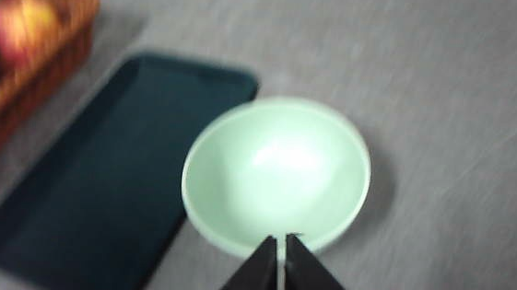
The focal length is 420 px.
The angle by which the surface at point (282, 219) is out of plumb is 82 degrees.
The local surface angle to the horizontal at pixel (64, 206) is 1 degree.
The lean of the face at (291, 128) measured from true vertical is 31 degrees.
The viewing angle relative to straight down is 38 degrees.
